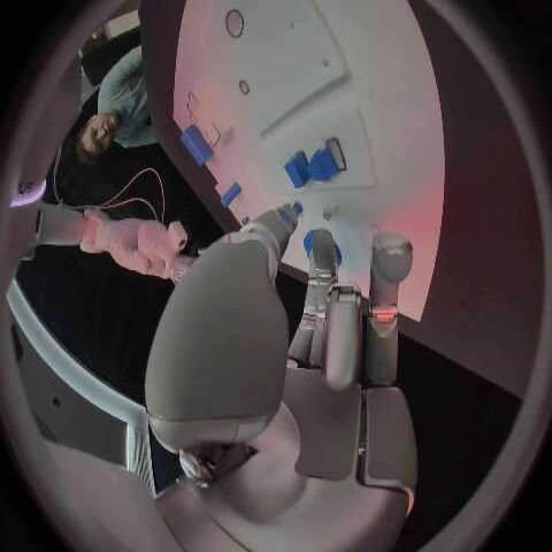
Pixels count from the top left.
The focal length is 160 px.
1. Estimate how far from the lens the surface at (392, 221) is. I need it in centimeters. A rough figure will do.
12 cm
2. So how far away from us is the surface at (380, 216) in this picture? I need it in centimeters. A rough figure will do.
13 cm
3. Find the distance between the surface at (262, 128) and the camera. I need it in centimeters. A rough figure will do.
13 cm
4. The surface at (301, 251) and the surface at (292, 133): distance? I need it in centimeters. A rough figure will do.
18 cm
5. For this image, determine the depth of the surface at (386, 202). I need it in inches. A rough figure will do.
4 in
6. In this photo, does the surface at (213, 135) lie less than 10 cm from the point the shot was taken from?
No
